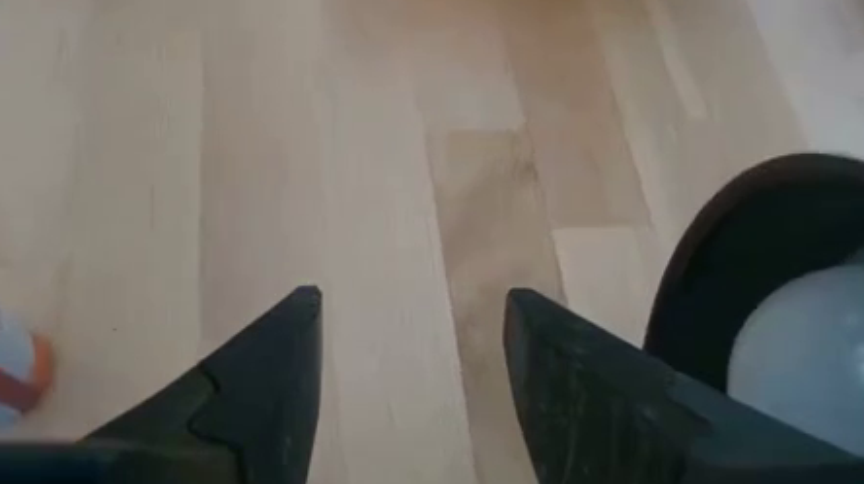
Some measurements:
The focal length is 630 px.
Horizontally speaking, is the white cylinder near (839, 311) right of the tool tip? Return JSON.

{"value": true}

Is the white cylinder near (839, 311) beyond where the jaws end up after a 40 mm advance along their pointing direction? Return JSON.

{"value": false}

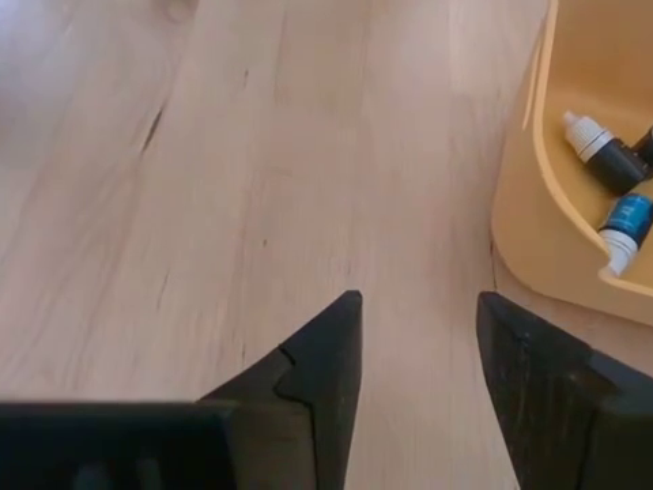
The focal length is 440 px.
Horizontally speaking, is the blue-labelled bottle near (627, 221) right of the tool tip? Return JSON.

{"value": true}

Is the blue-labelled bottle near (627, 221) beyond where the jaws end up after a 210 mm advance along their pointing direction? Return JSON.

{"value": false}

